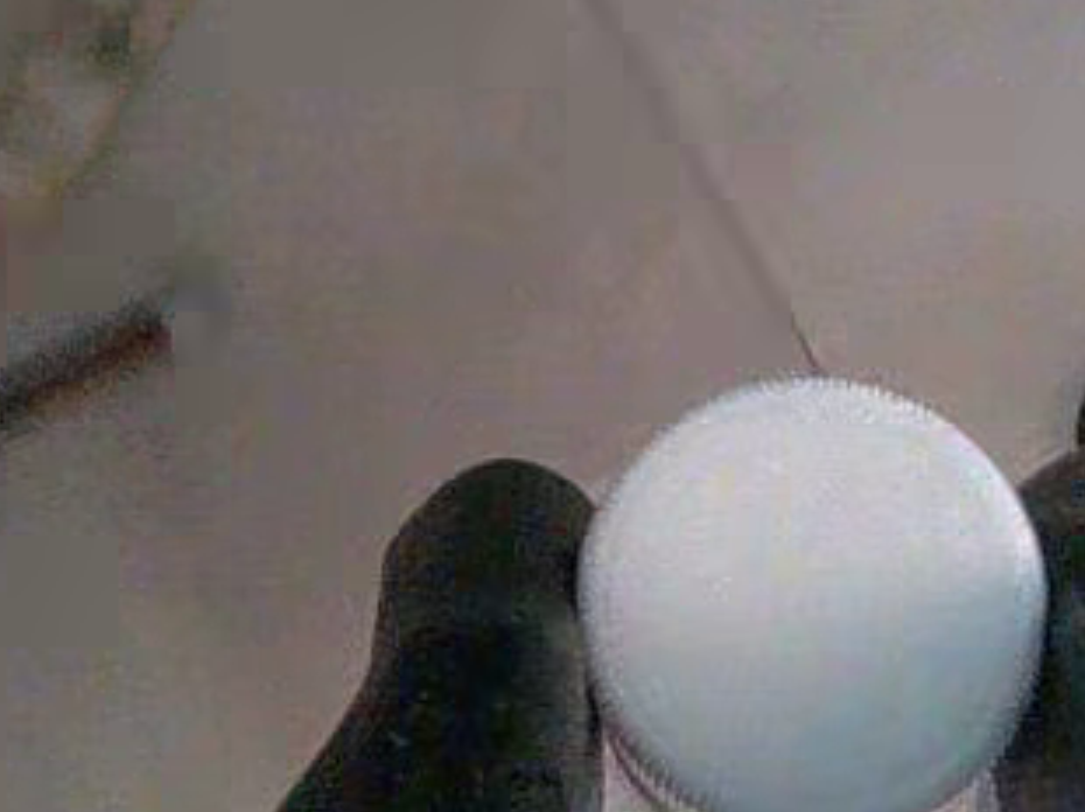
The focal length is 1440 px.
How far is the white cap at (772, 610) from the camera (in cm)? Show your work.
Physical size ≈ 2.7 cm
Endpoints: (582, 610), (1044, 610)
Apparent size = 1044 − 582 = 462 px
Distance from the camera = focal length × physical size / apparent size = 1440 × 2.7 / 462 = 8.4 cm
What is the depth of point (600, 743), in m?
0.084
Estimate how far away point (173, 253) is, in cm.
65.1
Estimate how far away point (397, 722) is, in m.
0.073
